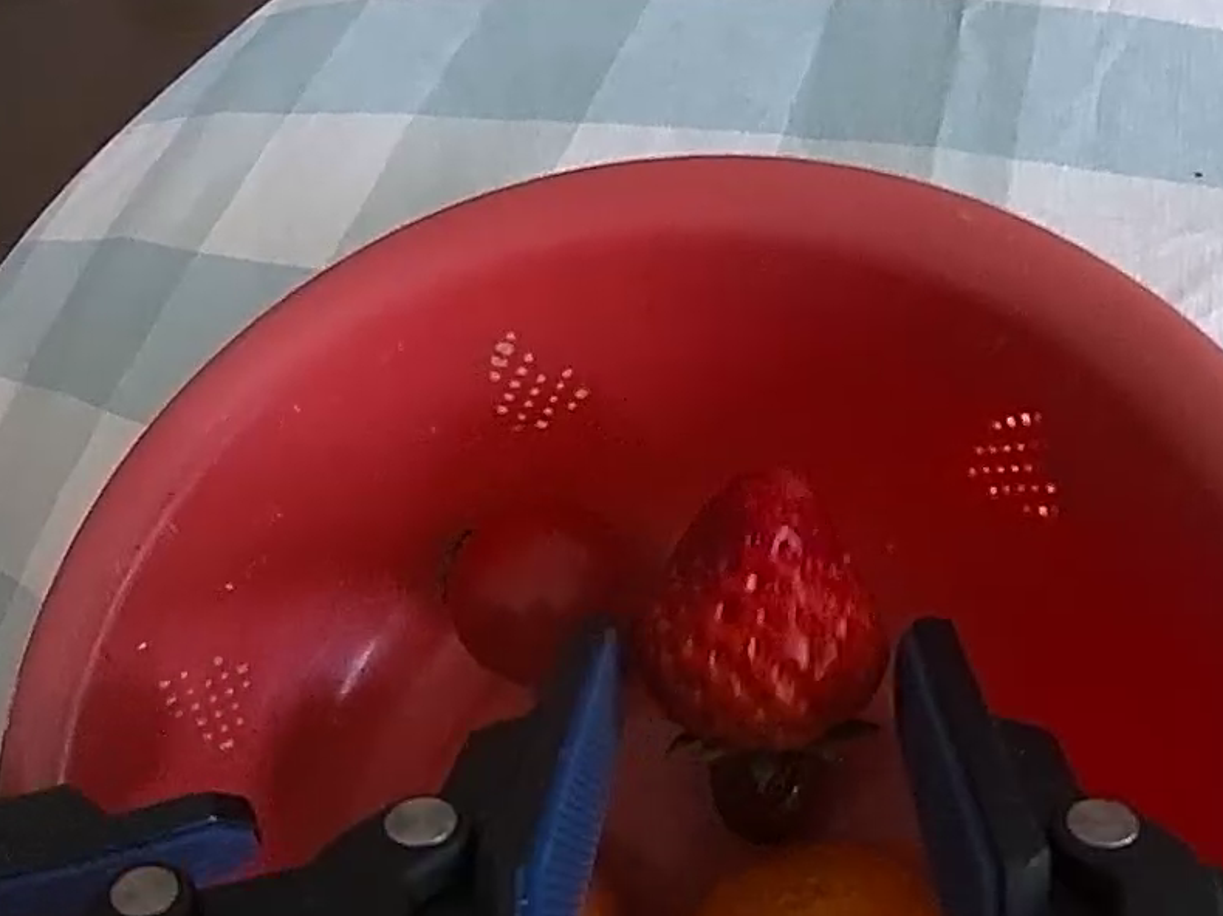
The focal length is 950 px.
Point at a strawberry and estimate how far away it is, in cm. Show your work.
Pixel: (763, 641)
Endpoints: (693, 521), (813, 741)
Apparent size = sqrt((813 - 693)**2 + (741 - 521)**2) = 251 px
Real size ~ 3.2 cm
Distance from the camera = focal length * real size / apparent size = 950 * 3.2 / 251 = 12.1 cm
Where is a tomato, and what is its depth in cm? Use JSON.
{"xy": [522, 577], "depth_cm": 14.6}
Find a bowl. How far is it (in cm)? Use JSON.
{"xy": [1039, 458], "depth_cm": 12.9}
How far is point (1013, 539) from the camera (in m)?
0.139
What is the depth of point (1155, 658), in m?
0.115
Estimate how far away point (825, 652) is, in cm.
11.3
